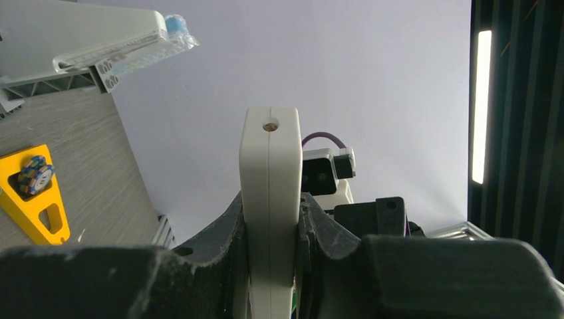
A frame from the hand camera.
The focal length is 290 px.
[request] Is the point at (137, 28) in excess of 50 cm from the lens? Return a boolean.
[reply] False
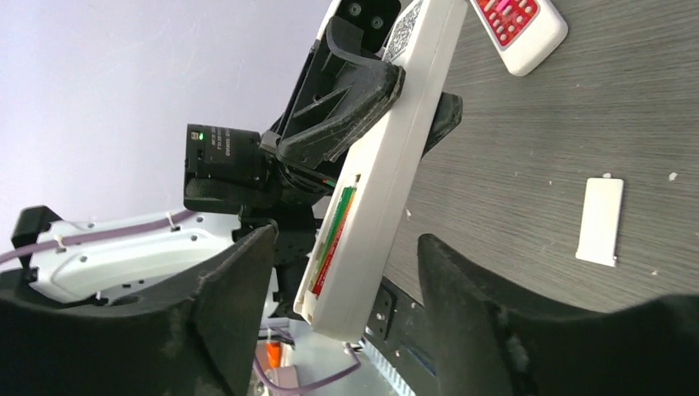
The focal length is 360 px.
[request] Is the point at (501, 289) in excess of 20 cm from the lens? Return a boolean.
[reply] False
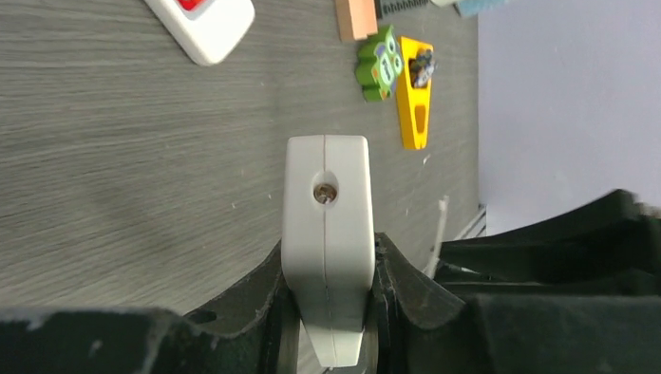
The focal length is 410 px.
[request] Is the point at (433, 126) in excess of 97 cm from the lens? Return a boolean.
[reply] False
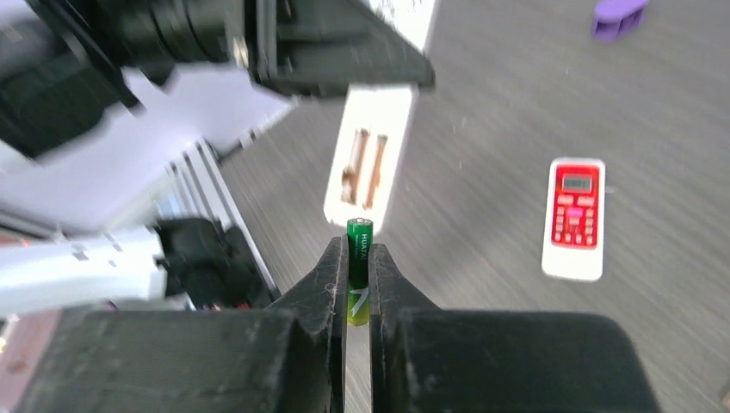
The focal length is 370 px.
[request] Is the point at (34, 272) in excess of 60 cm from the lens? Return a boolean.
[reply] False
